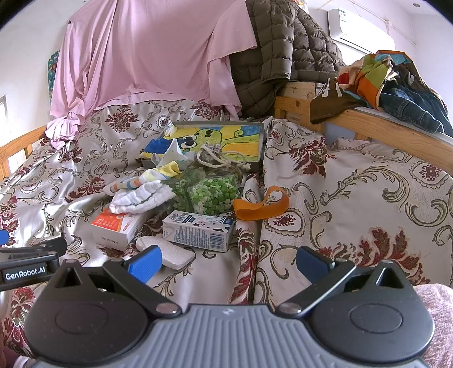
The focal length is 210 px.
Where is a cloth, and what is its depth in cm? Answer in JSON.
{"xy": [141, 198], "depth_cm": 35.1}
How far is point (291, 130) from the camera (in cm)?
60.8
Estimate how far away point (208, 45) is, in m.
0.973
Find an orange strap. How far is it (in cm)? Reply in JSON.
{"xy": [261, 206], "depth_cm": 35.1}
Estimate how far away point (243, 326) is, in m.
0.049
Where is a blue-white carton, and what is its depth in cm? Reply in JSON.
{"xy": [198, 231], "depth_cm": 32.2}
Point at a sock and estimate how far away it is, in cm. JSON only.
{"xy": [147, 176], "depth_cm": 36.3}
